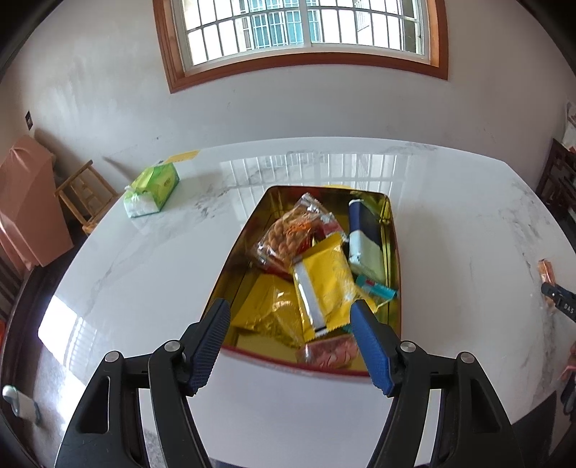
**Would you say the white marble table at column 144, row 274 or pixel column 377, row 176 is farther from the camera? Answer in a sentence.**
Between the white marble table at column 144, row 274 and pixel column 377, row 176, the object deeper in the scene is pixel column 377, row 176.

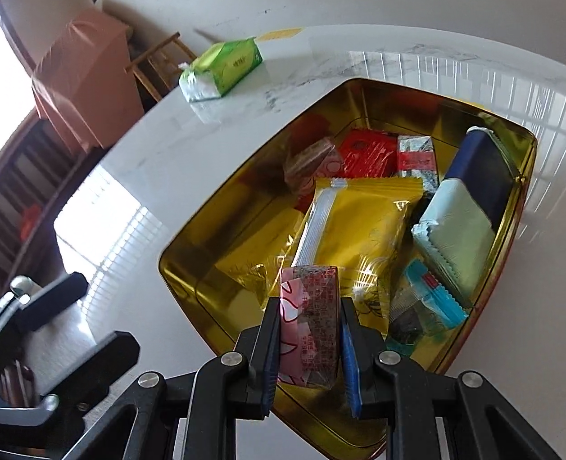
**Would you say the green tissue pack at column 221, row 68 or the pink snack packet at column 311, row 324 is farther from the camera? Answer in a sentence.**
Between the green tissue pack at column 221, row 68 and the pink snack packet at column 311, row 324, the object deeper in the scene is the green tissue pack.

